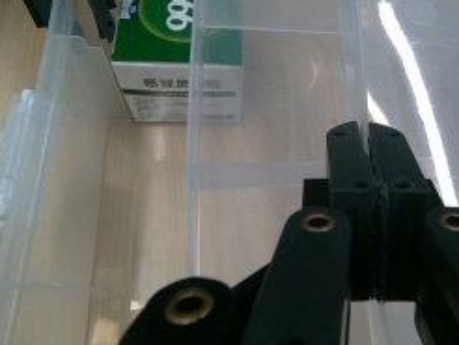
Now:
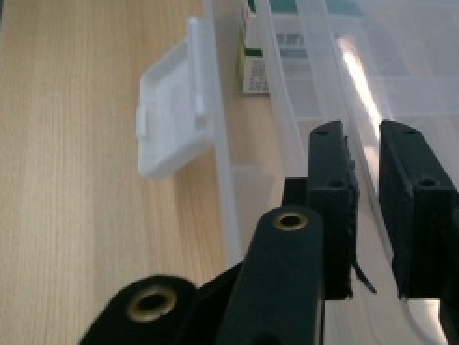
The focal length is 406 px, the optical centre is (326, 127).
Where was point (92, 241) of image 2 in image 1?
out of view
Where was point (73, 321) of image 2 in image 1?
out of view
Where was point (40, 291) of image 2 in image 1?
out of view
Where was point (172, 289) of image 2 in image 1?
on the gripper
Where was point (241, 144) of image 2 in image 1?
[124, 178]
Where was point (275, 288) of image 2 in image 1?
on the gripper
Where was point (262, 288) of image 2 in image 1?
on the gripper
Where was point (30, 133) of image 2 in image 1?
out of view
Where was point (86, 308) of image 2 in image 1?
out of view
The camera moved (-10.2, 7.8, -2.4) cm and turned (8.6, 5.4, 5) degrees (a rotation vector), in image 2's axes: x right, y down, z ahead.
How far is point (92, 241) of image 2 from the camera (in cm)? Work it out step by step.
In image 1: out of view, so can't triangulate
Depth by eye: about 22.3 cm
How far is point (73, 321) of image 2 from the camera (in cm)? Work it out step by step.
In image 1: out of view, so can't triangulate
Depth by eye: about 19.9 cm
